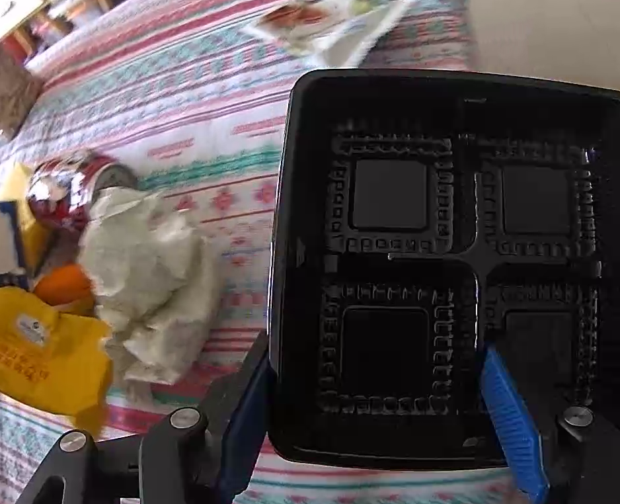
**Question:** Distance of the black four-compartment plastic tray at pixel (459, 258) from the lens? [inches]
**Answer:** ~4.5in

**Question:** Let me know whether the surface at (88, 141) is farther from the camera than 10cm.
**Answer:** Yes

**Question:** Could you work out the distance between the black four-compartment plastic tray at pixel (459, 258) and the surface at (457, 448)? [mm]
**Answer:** ~56mm

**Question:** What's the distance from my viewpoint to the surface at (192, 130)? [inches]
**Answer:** ~10.0in

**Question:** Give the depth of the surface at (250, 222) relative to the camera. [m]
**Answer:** ~0.214m

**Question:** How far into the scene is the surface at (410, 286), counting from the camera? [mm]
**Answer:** ~118mm

